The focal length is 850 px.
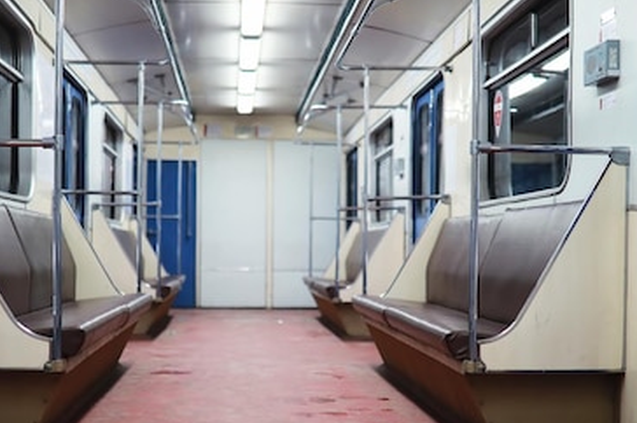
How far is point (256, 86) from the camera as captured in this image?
1076cm

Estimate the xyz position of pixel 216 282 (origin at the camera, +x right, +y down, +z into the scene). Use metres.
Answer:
(-1.58, 1.09, 12.93)

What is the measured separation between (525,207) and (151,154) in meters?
8.60

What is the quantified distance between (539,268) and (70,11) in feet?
15.2

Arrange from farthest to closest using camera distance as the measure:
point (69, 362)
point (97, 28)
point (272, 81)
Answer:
point (272, 81) > point (97, 28) > point (69, 362)

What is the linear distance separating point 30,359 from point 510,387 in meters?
2.11

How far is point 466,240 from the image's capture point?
5.59 metres

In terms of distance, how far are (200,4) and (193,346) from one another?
304cm

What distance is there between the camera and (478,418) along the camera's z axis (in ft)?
12.7

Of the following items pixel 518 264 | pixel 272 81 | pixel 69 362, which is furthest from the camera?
pixel 272 81

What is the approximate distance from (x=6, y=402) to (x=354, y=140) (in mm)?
8981

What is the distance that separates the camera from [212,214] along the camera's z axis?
12931 mm

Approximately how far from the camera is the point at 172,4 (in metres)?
7.17

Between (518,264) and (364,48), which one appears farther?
(364,48)

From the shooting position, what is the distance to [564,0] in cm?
509

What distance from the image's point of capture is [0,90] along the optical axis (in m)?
5.83

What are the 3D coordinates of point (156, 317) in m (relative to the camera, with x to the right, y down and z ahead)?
(-1.73, 1.13, 8.92)

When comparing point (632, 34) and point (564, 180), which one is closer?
point (632, 34)

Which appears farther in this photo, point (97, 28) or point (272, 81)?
point (272, 81)

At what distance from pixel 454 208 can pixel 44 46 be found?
11.2 feet

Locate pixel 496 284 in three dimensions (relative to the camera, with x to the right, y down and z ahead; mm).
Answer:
(996, 411, 4798)

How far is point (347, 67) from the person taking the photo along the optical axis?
7187mm

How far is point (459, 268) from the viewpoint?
5.42 metres
